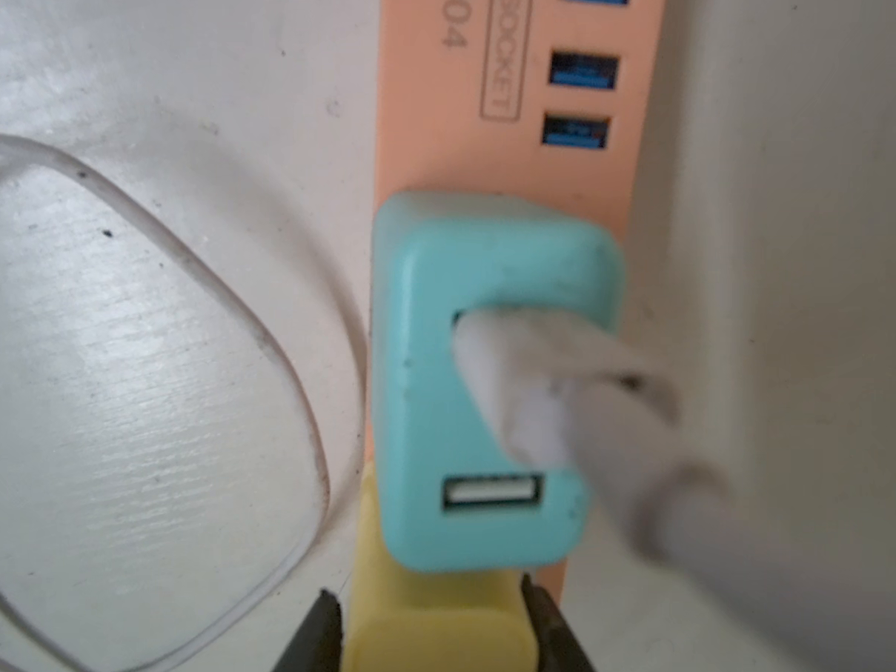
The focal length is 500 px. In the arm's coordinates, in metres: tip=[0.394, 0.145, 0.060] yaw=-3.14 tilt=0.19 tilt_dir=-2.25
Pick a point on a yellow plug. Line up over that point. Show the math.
Yellow plug: pixel (439, 665)
Spot straight below the gripper: (426, 623)
Offset right in the picture ≈ -0.001 m
Offset up in the picture ≈ 0.014 m (measured parallel to the ground, though from here the point appears below the landing spot)
Picture right, in the arm's axes = (cos(yaw), sin(yaw)) = (cos(-3.14), sin(-3.14)) = (-1.000, -0.002)
Picture up, in the arm's axes = (-sin(yaw), cos(yaw)) = (0.002, -1.000)
Move = offset right × picture right + offset up × picture up = -0.001 × (-1.000, -0.002) + 0.014 × (0.002, -1.000) = (0.001, -0.014) m
Goal = tip + move = (0.394, 0.145) + (0.001, -0.014) = (0.395, 0.131) m
Distance to move = √(0.001² + (-0.014)²) = 0.014 m
Already lined up (within 0.02 m)? 0.014 < 0.02, so yes
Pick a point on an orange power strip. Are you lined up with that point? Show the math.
Orange power strip: pixel (427, 134)
Spot straight below the gripper: (426, 623)
Offset right in the picture ≈ 0.002 m
Offset up in the picture ≈ 0.083 m
Picture right, in the arm's axes = (cos(yaw), sin(yaw)) = (cos(-3.14), sin(-3.14)) = (-1.000, -0.002)
Picture up, in the arm's axes = (-sin(yaw), cos(yaw)) = (0.002, -1.000)
Move = offset right × picture right + offset up × picture up = 0.002 × (-1.000, -0.002) + 0.083 × (0.002, -1.000) = (-0.002, -0.083) m
Goal = tip + move = (0.394, 0.145) + (-0.002, -0.083) = (0.392, 0.062) m
Distance to move = √((-0.002)² + (-0.083)²) = 0.083 m
Lined up (within 0.02 m)? 0.083 ≥ 0.02, so no
